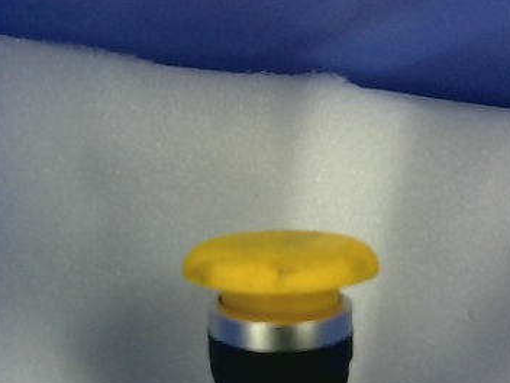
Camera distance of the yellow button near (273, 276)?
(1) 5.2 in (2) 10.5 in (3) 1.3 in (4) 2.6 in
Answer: (1) 5.2 in
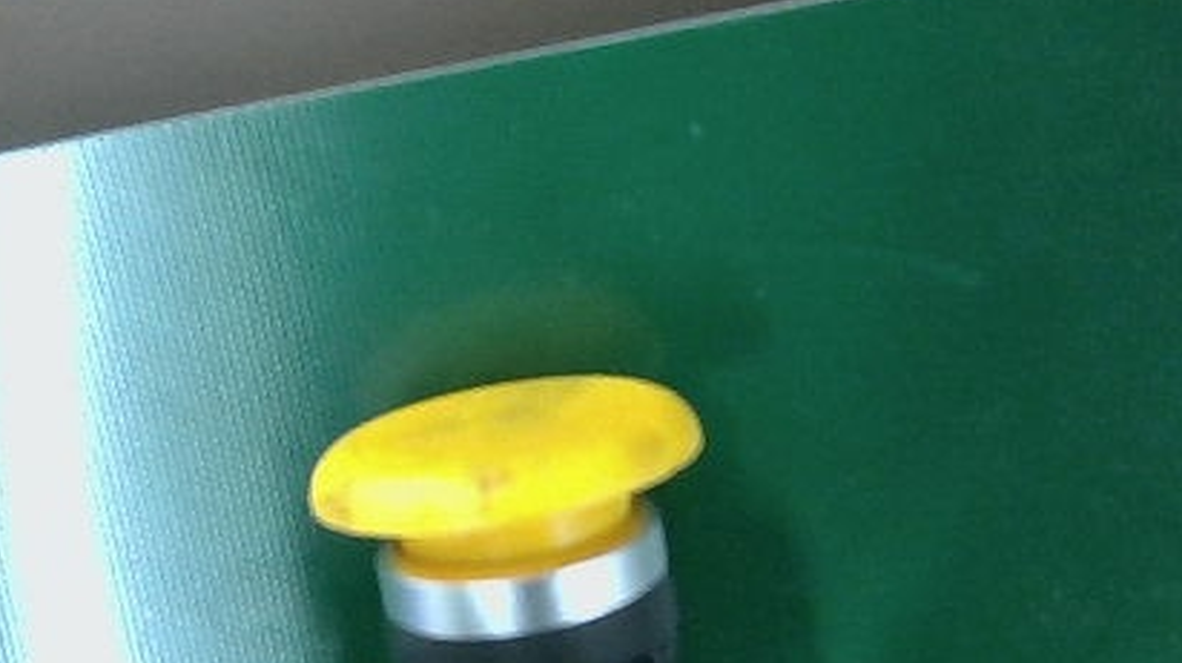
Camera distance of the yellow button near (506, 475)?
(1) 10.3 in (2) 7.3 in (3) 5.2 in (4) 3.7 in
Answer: (3) 5.2 in
